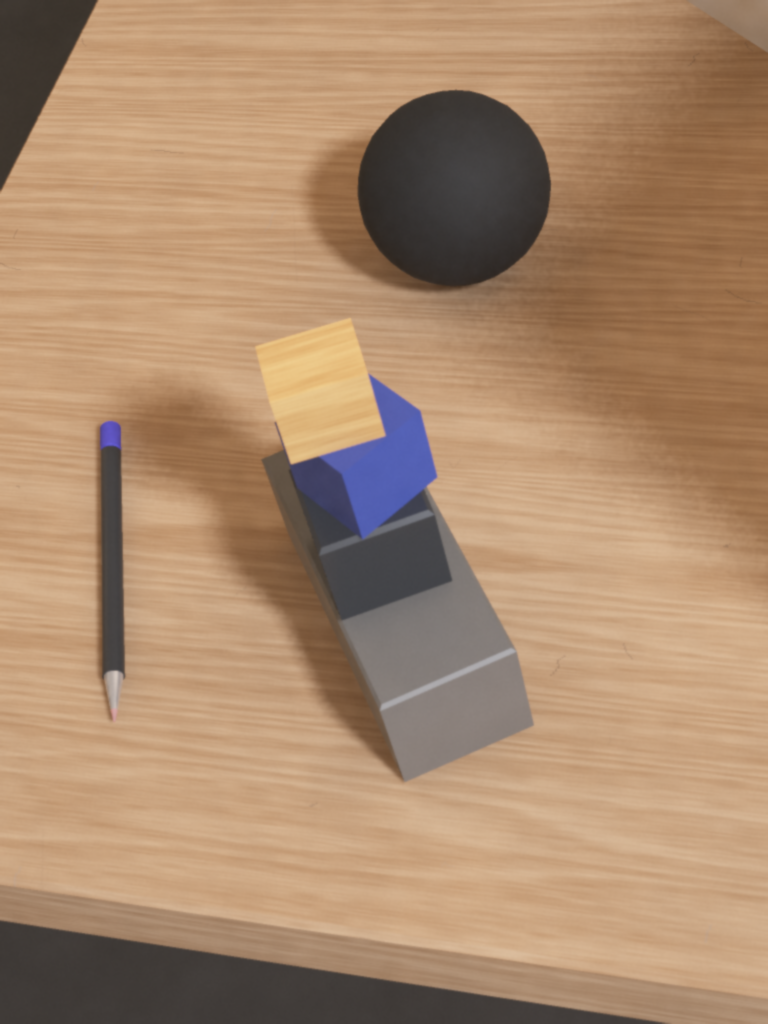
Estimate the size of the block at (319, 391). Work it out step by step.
Physical size: about 3.2 cm
Edges: (302, 332), (337, 449)
Size in the image = sqrt((337 - 302)^2 + (449 - 332)^2) = 122 px
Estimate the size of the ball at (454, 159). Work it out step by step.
Physical size: about 6.5 cm
Edges: (454, 90), (454, 285)
Size in the image = 285 - 90 = 195 px
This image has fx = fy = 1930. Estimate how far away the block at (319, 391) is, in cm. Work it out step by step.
Distance = focal length * physical size / size in the image = 1930 * 3.2 / 122 = 50.6 cm
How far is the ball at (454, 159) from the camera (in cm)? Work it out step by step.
Distance = focal length * physical size / size in the image = 1930 * 6.5 / 195 = 64.3 cm
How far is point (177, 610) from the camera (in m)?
0.618
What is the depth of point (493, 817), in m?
0.550
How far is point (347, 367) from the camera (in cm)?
49.4
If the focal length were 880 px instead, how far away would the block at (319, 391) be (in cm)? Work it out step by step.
Distance = focal length * physical size / size in the image = 880 * 3.2 / 122 = 23.1 cm
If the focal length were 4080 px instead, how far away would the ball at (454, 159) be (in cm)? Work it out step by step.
Distance = focal length * physical size / size in the image = 4080 * 6.5 / 195 = 136.0 cm
